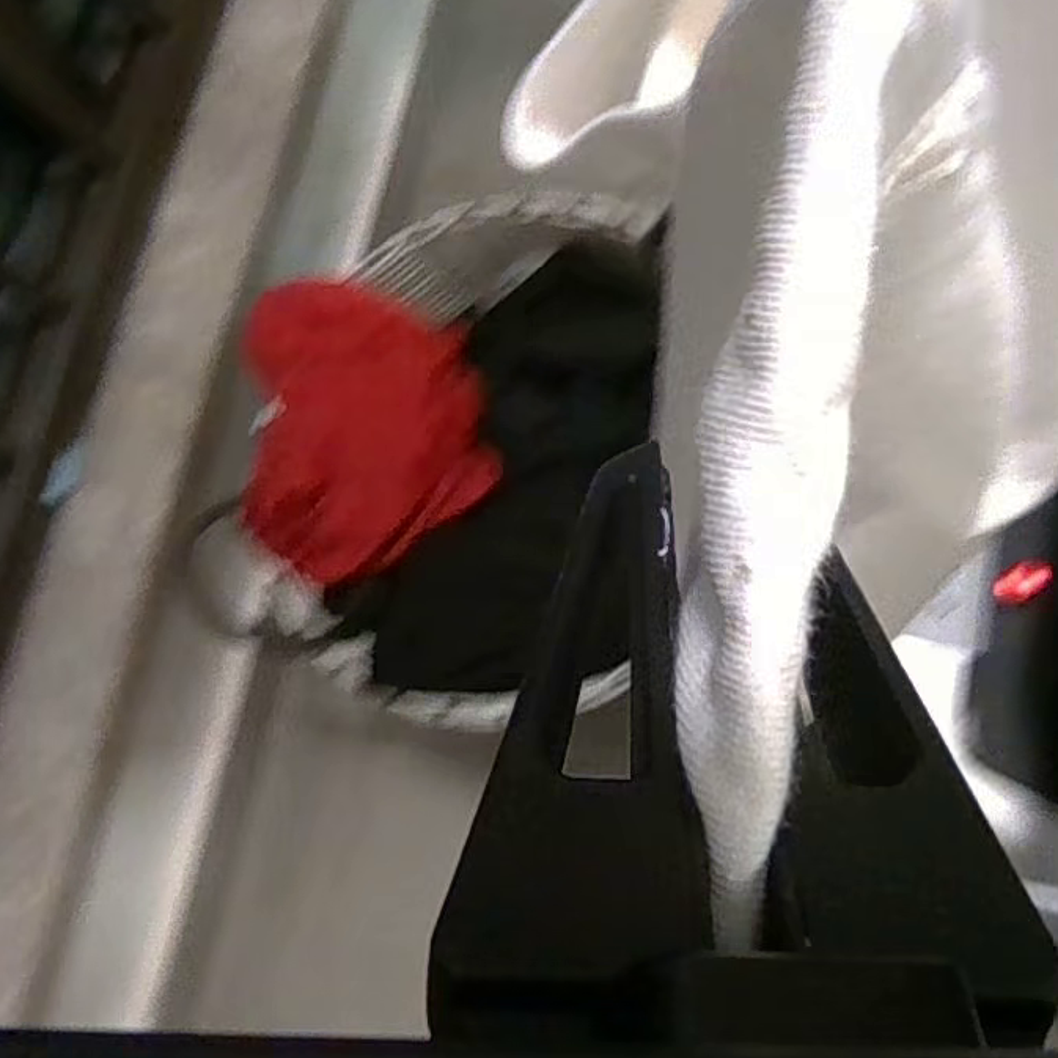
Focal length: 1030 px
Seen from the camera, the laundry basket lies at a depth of 0.72 metres.
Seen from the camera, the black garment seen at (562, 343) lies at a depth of 0.66 metres.
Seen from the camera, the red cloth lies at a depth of 0.64 metres.
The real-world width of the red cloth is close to 0.14 metres.
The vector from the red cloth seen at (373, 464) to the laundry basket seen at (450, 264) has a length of 0.17 metres.
